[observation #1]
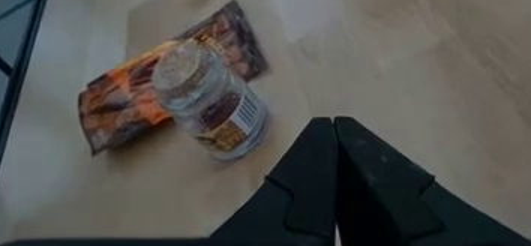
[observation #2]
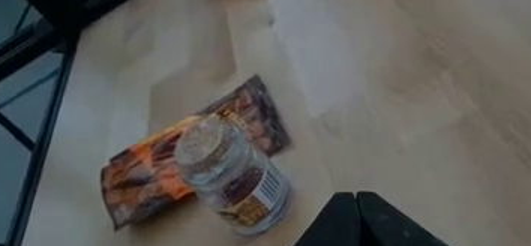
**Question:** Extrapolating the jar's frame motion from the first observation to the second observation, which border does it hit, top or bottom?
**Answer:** Bottom

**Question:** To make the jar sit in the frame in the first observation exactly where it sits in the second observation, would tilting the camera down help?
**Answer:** No

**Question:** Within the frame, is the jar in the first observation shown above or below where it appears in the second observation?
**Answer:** Above

